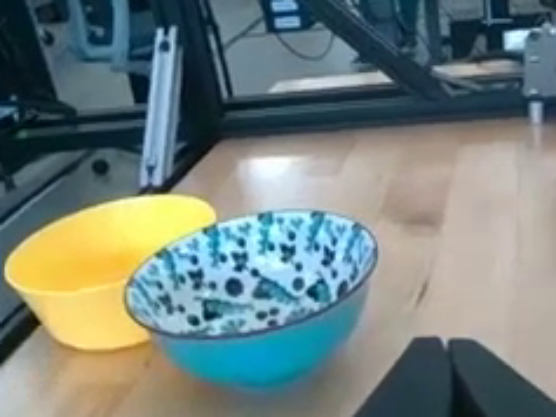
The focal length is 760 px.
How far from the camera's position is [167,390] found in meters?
0.389

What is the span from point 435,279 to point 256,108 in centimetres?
40.3

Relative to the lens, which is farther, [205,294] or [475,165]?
[475,165]

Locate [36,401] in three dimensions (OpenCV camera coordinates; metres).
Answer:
(-0.123, 0.101, 0.407)

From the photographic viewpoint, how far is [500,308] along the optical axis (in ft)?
1.309

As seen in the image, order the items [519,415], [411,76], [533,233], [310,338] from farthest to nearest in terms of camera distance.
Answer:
[411,76] → [533,233] → [310,338] → [519,415]

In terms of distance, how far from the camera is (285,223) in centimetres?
43.2

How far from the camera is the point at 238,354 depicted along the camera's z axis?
343 mm

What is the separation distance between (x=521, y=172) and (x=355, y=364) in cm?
26.4

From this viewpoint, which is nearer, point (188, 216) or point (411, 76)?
point (188, 216)

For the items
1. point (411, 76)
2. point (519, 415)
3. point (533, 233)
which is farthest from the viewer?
point (411, 76)

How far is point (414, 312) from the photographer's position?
41.2 centimetres

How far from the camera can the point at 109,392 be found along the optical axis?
0.399 meters

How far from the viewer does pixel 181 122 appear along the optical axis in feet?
2.466

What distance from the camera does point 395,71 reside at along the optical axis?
0.709 m

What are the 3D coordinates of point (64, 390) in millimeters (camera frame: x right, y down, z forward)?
(-110, 96, 410)

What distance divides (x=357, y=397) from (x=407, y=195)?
247 millimetres

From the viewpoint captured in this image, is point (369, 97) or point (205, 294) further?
point (369, 97)

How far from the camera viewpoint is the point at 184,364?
36.0cm

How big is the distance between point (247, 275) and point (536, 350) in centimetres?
16.2

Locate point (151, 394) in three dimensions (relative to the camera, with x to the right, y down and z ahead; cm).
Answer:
(-6.2, 9.4, 38.8)

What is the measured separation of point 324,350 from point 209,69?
431 mm

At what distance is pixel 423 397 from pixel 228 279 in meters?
0.348
